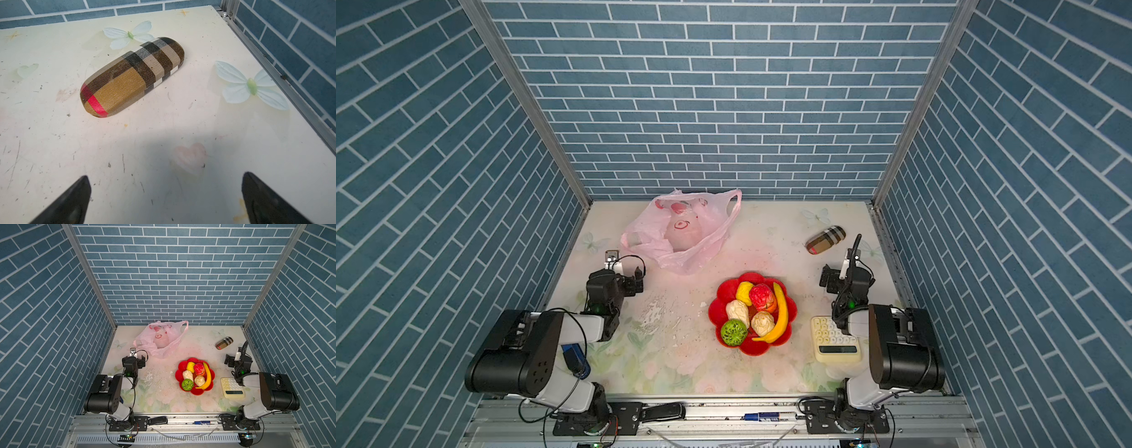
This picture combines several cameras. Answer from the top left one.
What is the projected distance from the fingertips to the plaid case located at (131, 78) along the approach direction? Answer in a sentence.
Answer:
Along the gripper's pointing direction, the plaid case located at (131, 78) lies ahead of the fingertips by 123 millimeters.
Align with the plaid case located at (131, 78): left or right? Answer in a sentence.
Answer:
For alignment with the plaid case located at (131, 78), the direction of travel is left.
